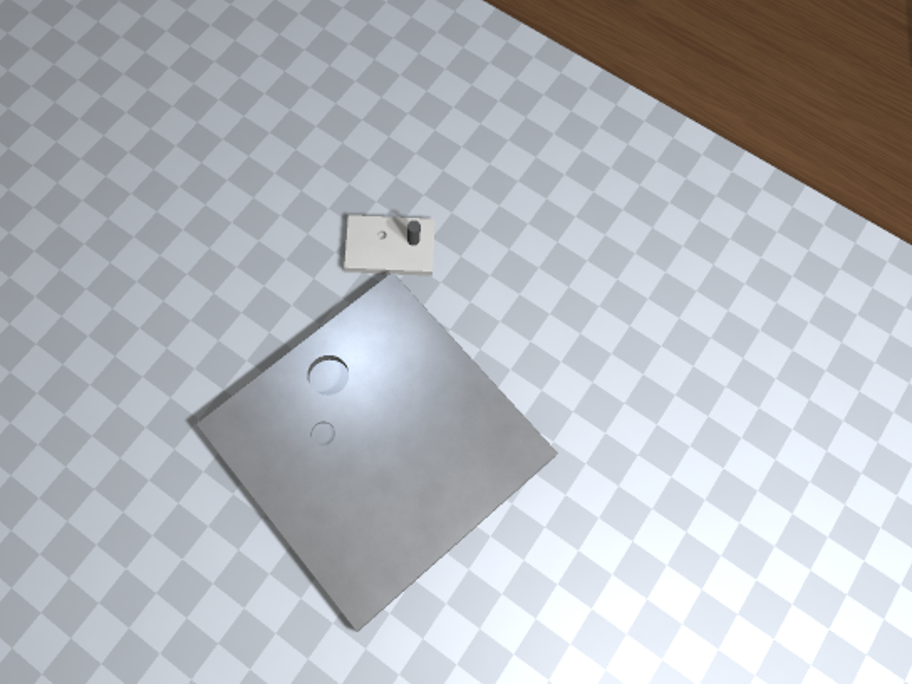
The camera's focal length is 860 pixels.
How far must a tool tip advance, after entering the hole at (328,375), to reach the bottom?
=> Roughly 1.4 centimeters.
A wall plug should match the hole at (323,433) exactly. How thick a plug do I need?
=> Roughly 2.0 centimeters.
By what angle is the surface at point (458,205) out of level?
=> Roughly 0°.
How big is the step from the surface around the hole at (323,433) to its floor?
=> Roughly 0.4 centimeters.
